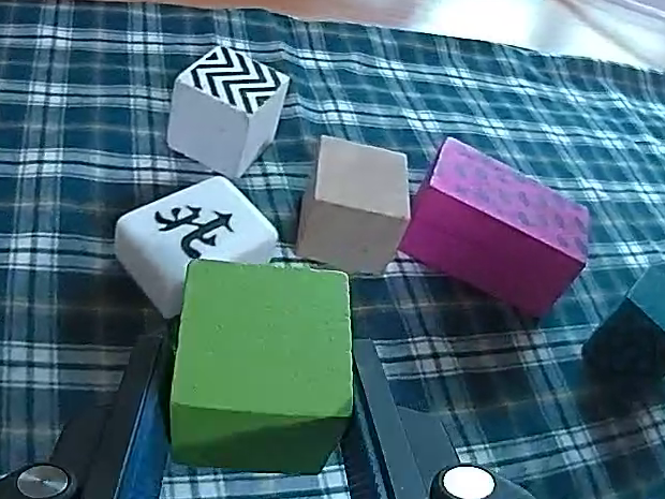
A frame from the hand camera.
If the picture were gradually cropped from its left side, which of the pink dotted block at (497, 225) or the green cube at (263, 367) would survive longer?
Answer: the pink dotted block
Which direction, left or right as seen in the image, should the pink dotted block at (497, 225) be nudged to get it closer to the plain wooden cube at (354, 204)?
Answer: left
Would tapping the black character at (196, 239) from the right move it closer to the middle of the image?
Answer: no
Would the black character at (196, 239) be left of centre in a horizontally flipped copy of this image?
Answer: no
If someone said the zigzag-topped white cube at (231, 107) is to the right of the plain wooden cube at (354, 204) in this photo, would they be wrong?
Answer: yes
